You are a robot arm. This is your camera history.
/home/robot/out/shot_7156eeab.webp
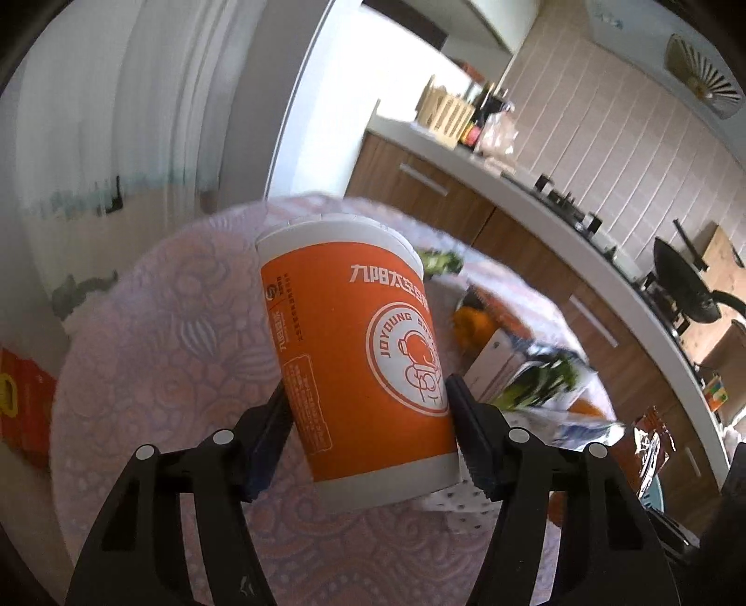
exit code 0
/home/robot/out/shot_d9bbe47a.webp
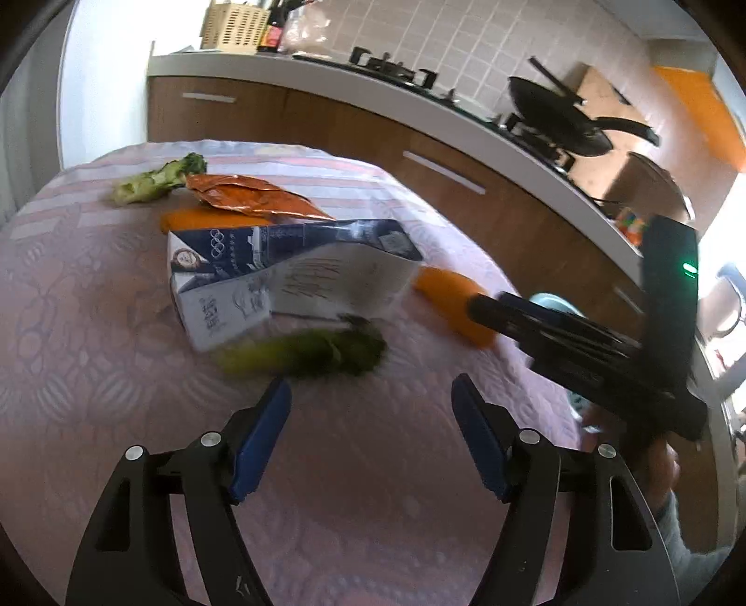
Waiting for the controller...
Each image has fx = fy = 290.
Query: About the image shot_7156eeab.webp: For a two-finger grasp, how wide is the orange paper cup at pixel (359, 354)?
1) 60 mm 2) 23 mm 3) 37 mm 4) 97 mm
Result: 1)
